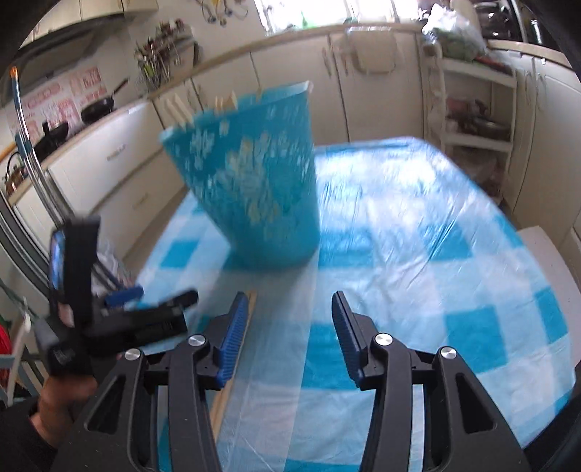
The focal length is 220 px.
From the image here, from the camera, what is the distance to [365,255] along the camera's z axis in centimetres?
21.1

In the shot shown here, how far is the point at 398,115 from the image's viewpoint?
783 mm

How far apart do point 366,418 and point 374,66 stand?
94.3cm

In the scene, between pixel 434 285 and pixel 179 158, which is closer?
pixel 179 158

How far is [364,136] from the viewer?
3.013ft

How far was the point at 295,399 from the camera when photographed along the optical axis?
12.9cm

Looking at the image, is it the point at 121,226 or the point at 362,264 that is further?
the point at 121,226

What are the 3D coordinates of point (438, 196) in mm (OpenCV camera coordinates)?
(193, -61, 240)

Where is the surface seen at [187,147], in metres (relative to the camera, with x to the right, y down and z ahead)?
(-0.068, -0.064, 0.128)

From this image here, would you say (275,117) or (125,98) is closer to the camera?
(275,117)

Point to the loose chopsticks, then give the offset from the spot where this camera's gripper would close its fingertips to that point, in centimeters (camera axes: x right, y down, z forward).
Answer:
(220,406), offset (-5.4, 8.7, 0.0)

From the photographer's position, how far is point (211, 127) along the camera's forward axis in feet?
0.382

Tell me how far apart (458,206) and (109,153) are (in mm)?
1331

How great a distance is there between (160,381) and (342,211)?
0.827ft

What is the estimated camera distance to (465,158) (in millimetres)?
655

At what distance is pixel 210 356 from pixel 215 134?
120 mm

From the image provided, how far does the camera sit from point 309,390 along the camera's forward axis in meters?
0.133

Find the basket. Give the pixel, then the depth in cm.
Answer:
(254,188), 15.4 cm

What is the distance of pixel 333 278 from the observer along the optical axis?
0.202 m
